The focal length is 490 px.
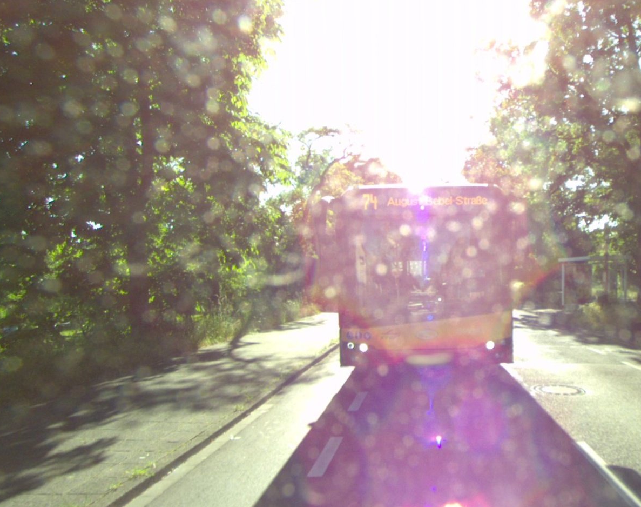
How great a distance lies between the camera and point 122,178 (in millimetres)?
10397

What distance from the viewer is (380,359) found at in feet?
22.2

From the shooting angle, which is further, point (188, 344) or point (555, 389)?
point (188, 344)

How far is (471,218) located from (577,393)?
2.98 metres

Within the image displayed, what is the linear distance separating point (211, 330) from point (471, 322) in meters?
7.99

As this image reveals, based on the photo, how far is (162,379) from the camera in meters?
8.71

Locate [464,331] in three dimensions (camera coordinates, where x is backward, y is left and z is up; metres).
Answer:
(-6.57, -2.05, -1.08)

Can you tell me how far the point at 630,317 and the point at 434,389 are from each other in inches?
365

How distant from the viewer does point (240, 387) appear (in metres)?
7.96

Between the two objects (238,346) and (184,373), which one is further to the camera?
(238,346)

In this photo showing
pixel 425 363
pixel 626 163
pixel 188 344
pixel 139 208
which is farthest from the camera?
pixel 626 163

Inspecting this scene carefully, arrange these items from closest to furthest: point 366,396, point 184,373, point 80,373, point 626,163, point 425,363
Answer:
point 425,363, point 366,396, point 80,373, point 184,373, point 626,163

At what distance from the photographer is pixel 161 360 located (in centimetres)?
1015

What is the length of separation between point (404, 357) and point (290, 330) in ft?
31.6

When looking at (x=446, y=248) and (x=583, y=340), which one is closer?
(x=446, y=248)

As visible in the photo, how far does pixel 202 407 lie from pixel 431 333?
3172 millimetres

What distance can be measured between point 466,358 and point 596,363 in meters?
4.03

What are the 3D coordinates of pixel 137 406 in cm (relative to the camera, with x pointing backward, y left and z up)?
(-698, 226, -202)

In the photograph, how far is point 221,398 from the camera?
7.28m

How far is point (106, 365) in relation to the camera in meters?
8.65

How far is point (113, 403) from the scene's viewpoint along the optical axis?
7191mm

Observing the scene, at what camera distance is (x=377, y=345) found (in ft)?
22.2

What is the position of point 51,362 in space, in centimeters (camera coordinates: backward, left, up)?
(-816, 377, -163)
